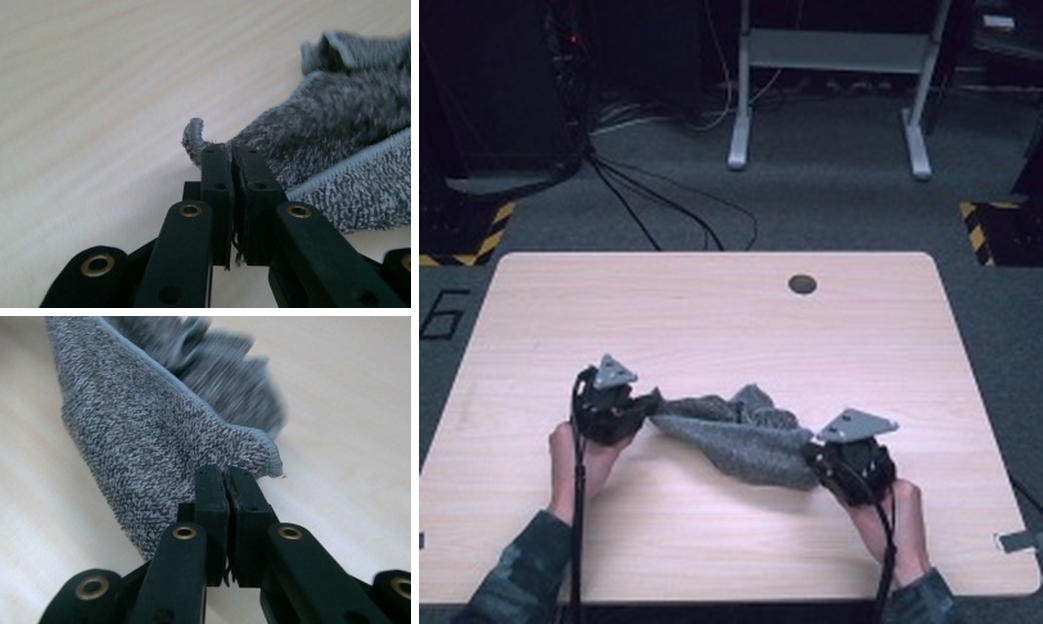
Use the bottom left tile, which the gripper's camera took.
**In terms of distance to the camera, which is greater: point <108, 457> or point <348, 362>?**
point <348, 362>

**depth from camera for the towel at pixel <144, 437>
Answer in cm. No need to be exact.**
14cm

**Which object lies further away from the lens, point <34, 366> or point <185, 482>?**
point <34, 366>

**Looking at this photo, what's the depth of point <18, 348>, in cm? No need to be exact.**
23cm

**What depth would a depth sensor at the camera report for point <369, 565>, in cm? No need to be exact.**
16cm

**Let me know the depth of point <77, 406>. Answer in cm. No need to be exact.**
15cm

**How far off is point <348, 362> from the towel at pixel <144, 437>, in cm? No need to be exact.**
21cm

